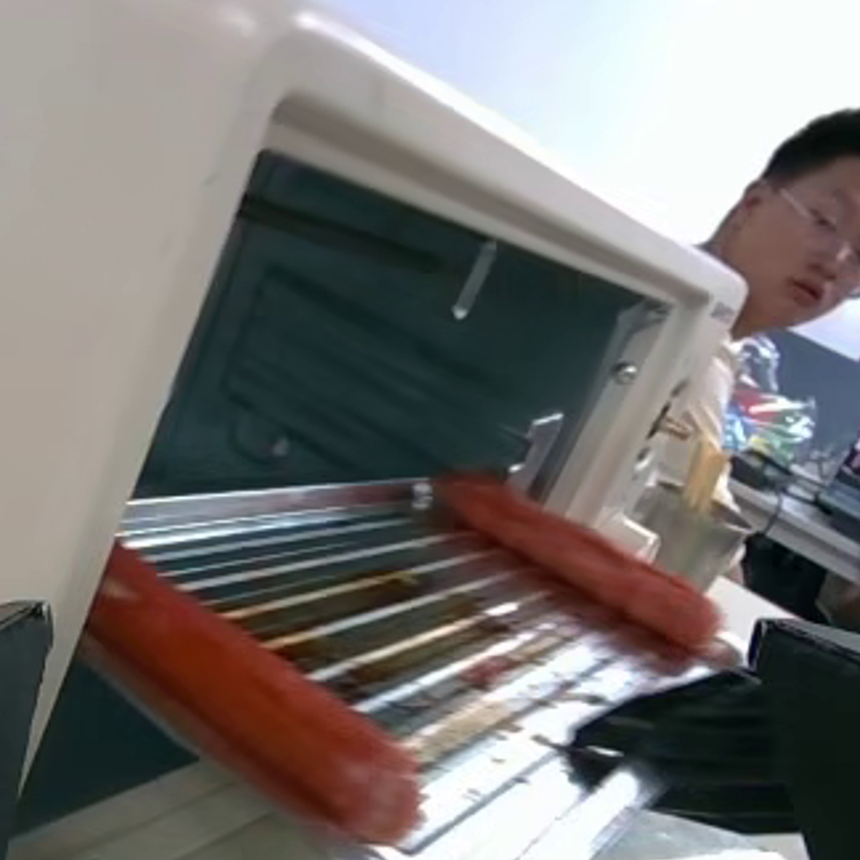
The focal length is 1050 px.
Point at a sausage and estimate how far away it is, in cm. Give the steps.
Position in the image: (258, 715)
Endpoints: (214, 756), (283, 658)
Size in pixels = sqrt((283 - 214)^2 + (756 - 658)^2) = 120 px
Actual size ≈ 2.2 cm
Distance = focal length * actual size / size in pixels = 1050 * 2.2 / 120 = 19.2 cm
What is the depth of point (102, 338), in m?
0.154
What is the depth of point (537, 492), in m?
0.423
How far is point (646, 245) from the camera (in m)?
0.272
